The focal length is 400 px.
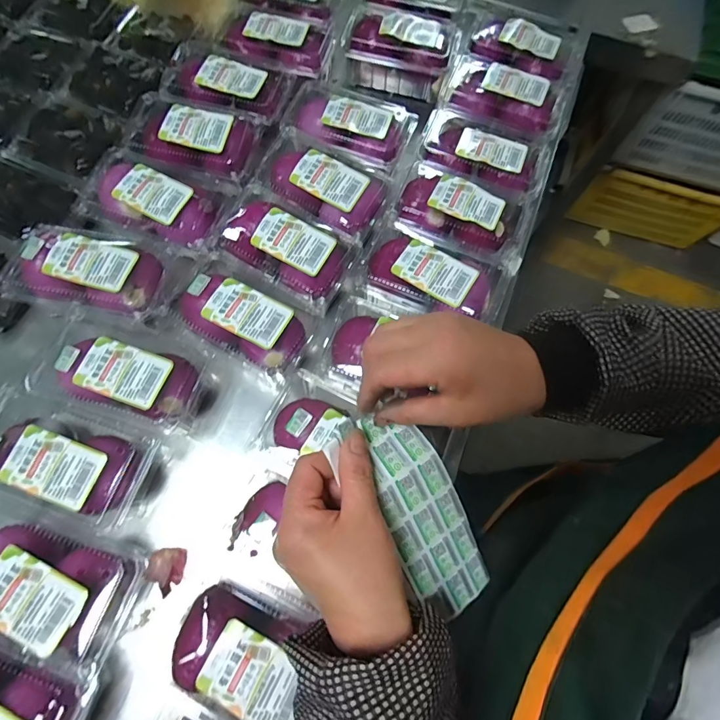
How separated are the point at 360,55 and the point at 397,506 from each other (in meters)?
0.640

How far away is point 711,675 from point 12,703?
1.581 ft

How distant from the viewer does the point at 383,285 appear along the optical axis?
468 millimetres

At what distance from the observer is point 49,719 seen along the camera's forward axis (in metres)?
0.330

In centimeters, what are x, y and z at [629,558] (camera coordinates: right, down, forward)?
(12.4, 9.1, 18.5)

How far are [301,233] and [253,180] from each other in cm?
11.1

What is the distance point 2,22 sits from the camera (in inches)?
23.88

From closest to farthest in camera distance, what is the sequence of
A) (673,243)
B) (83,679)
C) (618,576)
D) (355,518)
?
1. (618,576)
2. (355,518)
3. (83,679)
4. (673,243)

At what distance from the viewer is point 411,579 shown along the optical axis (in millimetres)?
282

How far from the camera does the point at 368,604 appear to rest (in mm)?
224

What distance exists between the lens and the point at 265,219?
47.7 cm

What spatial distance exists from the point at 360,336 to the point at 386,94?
0.455 metres

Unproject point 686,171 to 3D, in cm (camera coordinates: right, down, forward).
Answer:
(90.1, -52.0, 111.0)

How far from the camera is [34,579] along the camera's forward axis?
35.4cm

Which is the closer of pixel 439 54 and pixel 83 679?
pixel 83 679

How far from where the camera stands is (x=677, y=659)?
0.154 metres

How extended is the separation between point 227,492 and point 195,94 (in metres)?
0.537

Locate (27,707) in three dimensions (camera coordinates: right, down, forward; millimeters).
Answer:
(-273, 284, 330)

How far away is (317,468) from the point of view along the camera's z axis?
0.263 meters

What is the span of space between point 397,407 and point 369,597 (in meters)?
0.114

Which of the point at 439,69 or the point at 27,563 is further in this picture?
the point at 439,69

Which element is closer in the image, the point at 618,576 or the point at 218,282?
the point at 618,576

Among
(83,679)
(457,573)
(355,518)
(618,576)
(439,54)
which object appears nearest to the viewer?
(618,576)
